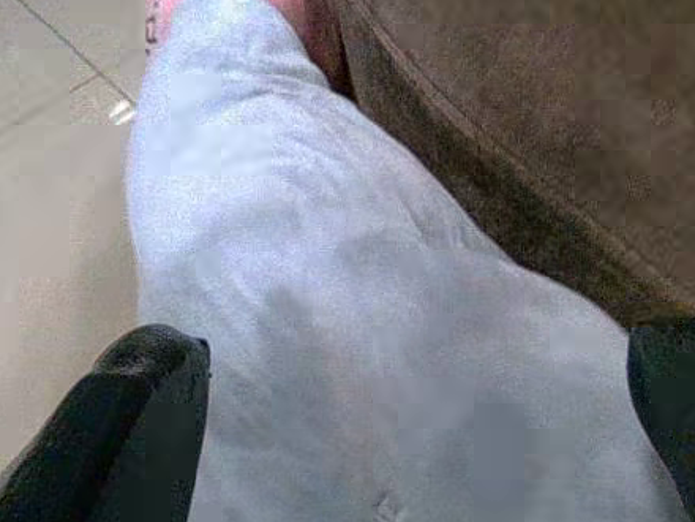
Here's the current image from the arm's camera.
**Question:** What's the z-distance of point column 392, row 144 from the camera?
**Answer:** 8.6 inches

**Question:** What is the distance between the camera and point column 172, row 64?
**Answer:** 9.5 inches

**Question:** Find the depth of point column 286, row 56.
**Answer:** 9.5 inches

